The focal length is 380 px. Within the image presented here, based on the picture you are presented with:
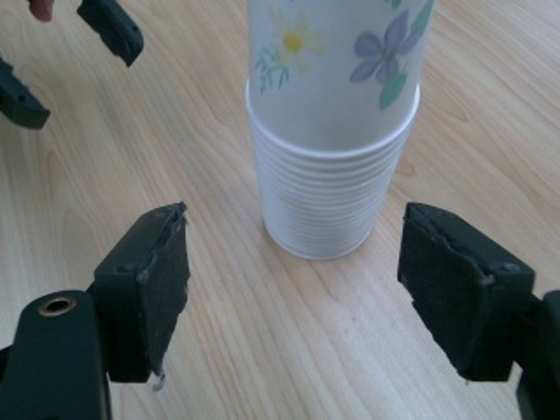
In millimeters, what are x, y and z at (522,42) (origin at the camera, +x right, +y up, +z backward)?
(201, 139, -323)

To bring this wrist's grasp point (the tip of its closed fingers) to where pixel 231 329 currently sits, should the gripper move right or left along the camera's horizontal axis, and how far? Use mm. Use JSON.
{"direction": "left", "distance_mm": 32}

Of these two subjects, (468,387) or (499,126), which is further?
(499,126)

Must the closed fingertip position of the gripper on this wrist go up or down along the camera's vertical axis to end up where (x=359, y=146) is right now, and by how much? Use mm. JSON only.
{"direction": "up", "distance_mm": 30}

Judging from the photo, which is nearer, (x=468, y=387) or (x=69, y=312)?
(x=69, y=312)

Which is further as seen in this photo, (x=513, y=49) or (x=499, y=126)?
(x=513, y=49)

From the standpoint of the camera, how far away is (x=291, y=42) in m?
0.113

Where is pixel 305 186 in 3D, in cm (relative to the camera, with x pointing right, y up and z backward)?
(1.1, 1.0, -16.4)

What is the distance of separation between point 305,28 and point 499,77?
0.262 m

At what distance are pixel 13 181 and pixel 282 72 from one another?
255 mm

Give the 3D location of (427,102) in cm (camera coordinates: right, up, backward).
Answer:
(11.3, 8.2, -29.6)

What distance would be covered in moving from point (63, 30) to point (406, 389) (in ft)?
1.362

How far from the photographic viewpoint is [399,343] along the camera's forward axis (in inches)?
8.39

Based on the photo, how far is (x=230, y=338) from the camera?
0.713ft

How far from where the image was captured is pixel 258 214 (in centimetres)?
25.5

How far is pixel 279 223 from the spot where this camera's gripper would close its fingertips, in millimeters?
101

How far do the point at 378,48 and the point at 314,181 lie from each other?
0.198 ft

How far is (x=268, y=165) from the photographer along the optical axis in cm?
16.8

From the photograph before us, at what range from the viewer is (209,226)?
9.93 inches

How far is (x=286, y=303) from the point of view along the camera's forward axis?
0.226 metres

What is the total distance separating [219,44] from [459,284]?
1.052 ft

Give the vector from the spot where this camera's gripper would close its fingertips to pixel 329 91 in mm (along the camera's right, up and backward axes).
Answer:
(12, 44, -10)

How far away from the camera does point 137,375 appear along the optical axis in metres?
0.070

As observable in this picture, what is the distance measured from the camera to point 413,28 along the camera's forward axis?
0.114 m

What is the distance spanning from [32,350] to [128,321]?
0.053ft

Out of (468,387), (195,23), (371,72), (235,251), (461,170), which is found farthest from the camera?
(195,23)

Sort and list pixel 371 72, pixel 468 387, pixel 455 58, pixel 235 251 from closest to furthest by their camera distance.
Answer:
1. pixel 371 72
2. pixel 468 387
3. pixel 235 251
4. pixel 455 58
